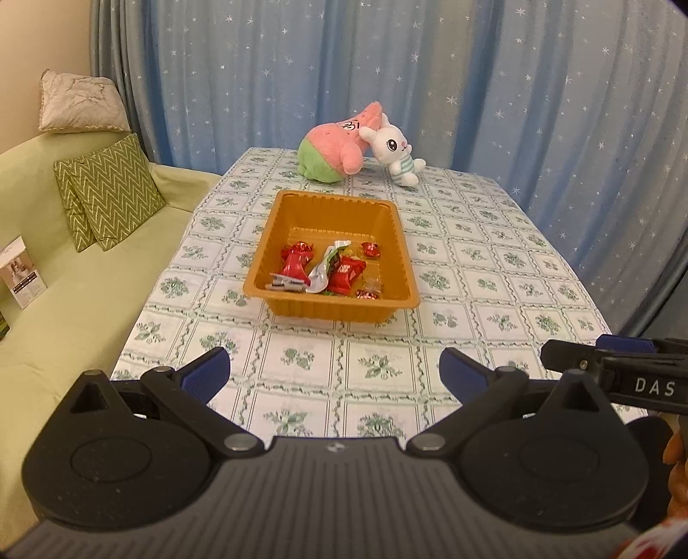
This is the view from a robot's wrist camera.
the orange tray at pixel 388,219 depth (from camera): 55.9 centimetres
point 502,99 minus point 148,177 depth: -34.3 centimetres
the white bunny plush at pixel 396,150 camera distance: 72.4 centimetres
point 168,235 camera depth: 110.7 centimetres
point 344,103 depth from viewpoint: 101.2 centimetres
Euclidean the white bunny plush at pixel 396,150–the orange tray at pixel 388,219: 26.3 centimetres
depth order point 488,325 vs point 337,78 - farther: point 337,78
